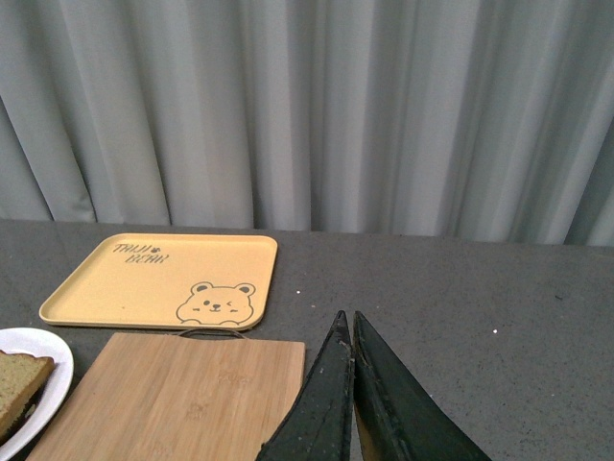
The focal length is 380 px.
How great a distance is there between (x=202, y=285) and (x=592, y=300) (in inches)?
22.36

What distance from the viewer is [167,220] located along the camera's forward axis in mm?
740

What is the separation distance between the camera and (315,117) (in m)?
0.645

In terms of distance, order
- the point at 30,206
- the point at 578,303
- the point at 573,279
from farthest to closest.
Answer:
the point at 30,206
the point at 573,279
the point at 578,303

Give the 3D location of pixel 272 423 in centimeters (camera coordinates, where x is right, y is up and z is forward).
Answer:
(-3.3, -17.9, 36.4)

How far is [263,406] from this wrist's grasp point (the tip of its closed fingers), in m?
0.320

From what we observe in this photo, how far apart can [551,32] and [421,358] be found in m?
0.486

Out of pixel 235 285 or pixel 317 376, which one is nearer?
pixel 317 376

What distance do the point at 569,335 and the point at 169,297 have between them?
540 millimetres

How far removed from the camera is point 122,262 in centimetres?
63.2

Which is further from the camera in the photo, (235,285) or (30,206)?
(30,206)

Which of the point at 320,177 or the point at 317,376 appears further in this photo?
the point at 320,177

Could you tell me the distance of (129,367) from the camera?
424 millimetres

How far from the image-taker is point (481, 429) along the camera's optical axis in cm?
37.4

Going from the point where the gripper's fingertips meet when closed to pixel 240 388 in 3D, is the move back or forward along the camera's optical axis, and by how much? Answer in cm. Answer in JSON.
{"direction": "forward", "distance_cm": 29.8}

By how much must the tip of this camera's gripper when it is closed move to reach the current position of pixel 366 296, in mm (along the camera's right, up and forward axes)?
(77, -66, 453)

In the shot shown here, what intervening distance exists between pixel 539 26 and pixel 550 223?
1.086 feet

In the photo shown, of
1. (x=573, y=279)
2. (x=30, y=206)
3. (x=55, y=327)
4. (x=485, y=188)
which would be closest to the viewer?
(x=55, y=327)

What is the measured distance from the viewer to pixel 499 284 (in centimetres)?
57.7

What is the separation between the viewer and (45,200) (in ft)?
2.346

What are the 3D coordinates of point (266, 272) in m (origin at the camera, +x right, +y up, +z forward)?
(-0.065, -0.058, 0.600)

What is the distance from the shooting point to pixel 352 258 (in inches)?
25.17

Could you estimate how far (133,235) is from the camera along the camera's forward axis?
0.695 metres

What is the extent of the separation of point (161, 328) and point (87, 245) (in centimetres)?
29.6

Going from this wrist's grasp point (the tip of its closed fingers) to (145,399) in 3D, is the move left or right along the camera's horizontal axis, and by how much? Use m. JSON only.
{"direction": "left", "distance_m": 0.174}

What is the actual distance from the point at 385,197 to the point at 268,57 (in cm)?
31.7

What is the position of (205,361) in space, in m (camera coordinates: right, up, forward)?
(-0.115, -0.142, 0.429)
